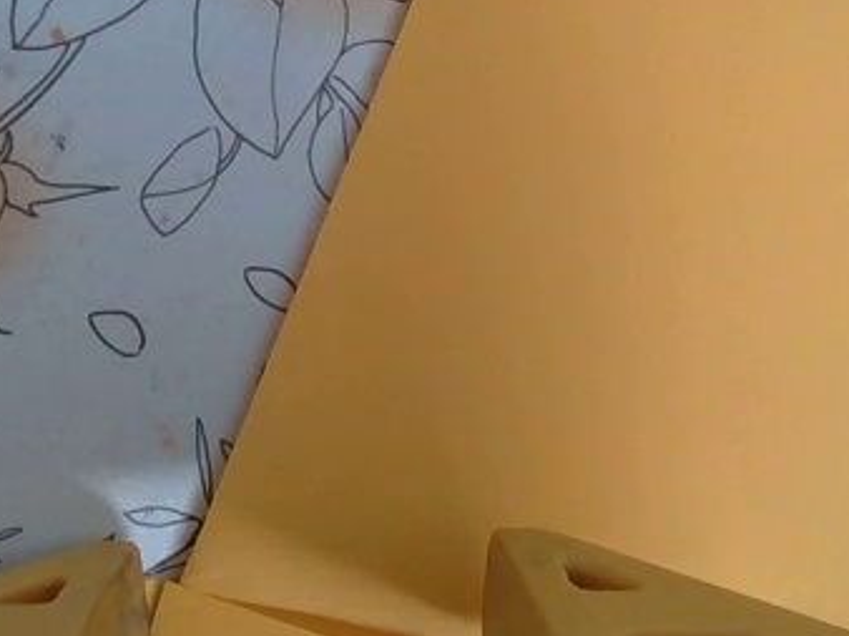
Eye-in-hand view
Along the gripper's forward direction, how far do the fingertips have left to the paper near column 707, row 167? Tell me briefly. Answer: Around 3.4 cm to go.
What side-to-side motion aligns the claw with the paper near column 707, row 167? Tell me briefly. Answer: Roughly 4.5 cm right.
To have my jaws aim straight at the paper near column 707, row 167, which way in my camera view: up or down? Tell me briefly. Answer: Camera frame says up.
